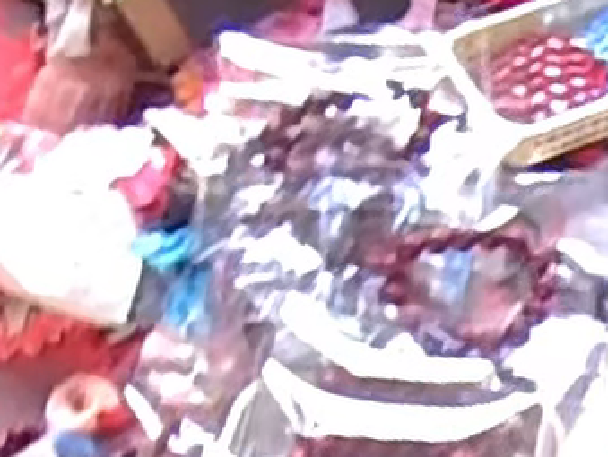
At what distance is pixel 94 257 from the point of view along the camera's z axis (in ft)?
2.921

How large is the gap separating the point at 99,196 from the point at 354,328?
0.902 feet

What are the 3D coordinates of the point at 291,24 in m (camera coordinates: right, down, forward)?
(-0.009, -0.158, 1.019)

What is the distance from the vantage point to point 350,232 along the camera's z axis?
0.736 metres

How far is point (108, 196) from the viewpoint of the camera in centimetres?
91.2

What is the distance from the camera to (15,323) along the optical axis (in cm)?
92.0

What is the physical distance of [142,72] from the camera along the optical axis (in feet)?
3.465

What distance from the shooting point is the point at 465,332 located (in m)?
0.701

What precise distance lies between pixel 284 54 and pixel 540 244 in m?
0.257

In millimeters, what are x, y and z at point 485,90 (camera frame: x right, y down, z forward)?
(134, -102, 962)

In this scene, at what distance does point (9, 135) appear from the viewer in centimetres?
97.8

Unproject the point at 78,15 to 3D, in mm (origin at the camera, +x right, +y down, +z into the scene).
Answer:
(-171, -162, 1014)

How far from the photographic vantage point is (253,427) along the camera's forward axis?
2.412 ft

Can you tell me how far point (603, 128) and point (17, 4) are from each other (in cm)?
53.3

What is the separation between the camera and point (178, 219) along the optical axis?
0.884 m

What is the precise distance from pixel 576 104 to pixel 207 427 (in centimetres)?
36.8
